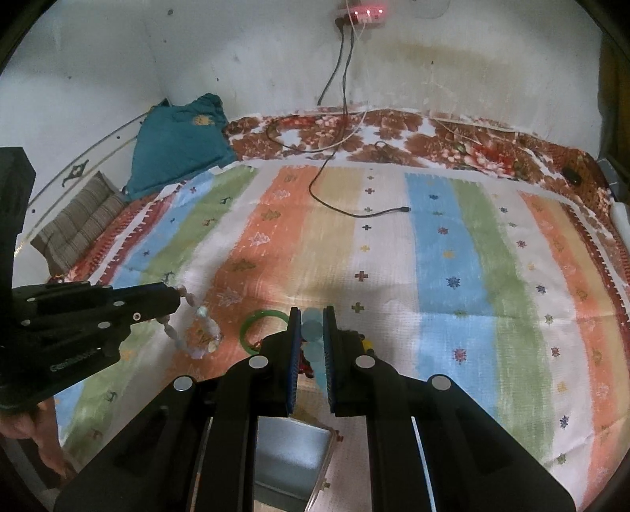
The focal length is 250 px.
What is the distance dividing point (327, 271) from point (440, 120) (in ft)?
2.317

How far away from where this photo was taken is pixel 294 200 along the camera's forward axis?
1.646 ft

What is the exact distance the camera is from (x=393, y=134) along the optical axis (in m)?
0.673

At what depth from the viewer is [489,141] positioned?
587 mm

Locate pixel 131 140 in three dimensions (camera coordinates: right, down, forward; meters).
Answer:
(-0.792, -0.501, 0.745)

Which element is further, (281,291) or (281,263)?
(281,263)

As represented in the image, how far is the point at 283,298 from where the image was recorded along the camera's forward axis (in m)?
0.341

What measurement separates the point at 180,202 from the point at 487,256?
2.312ft

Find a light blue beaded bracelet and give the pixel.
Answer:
(312,329)

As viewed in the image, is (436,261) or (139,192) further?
(139,192)

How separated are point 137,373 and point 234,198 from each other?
1.385 ft

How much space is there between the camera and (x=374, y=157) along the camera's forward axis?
61.7 centimetres

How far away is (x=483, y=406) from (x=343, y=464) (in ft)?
0.570

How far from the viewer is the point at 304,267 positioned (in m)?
0.376

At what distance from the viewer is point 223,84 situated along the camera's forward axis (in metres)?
0.805

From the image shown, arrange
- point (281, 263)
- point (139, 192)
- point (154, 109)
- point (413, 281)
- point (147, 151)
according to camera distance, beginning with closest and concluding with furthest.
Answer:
point (413, 281)
point (281, 263)
point (139, 192)
point (147, 151)
point (154, 109)

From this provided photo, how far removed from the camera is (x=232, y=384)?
0.065 m

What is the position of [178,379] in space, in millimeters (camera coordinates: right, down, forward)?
(-44, 40, 63)
